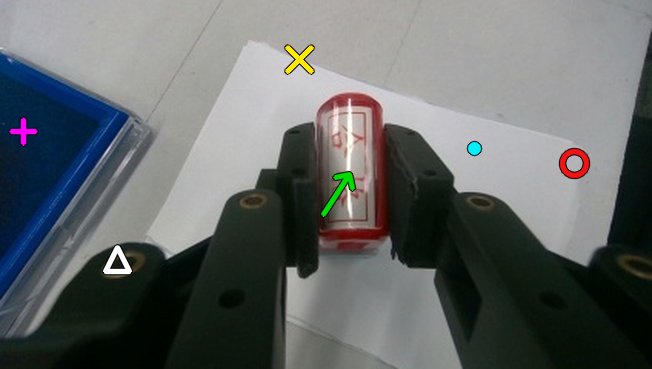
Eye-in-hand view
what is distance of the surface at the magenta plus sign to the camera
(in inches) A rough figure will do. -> About 5 inches.
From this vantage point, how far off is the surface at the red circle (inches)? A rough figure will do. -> I'd estimate 6 inches.
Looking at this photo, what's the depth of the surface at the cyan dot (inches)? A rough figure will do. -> Roughly 6 inches.
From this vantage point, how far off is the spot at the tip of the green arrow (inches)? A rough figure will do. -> Estimated at 4 inches.
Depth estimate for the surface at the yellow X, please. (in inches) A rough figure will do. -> Approximately 6 inches.
